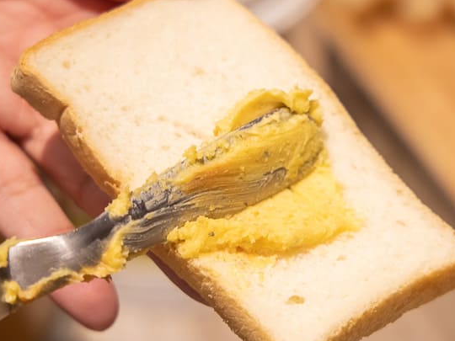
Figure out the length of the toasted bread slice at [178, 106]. 4.7 in.
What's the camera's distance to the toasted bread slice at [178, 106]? 13.3 in.
